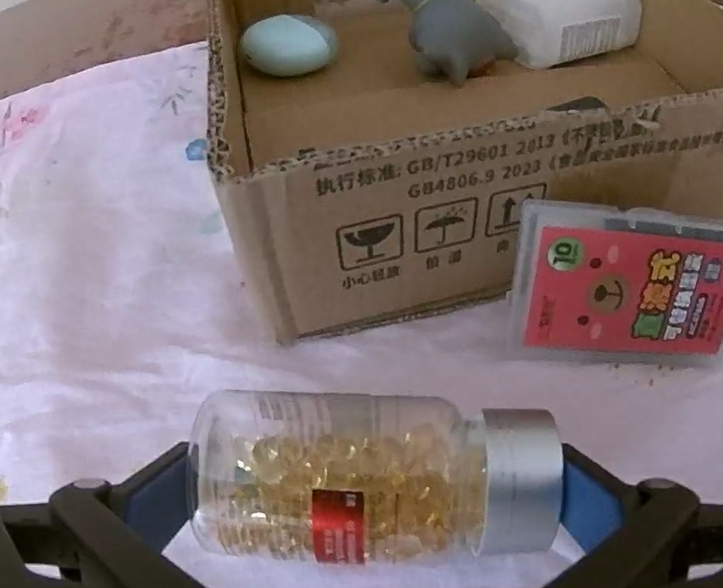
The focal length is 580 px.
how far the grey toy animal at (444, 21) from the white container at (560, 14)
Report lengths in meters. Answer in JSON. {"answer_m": 0.067}
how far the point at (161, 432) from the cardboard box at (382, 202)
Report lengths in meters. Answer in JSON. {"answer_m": 0.104}
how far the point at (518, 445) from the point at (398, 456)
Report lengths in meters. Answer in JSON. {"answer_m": 0.028}
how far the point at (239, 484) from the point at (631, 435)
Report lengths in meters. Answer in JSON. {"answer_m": 0.128}
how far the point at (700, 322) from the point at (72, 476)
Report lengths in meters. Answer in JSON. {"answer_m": 0.222}
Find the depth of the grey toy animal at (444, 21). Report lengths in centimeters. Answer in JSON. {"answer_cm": 26.1}
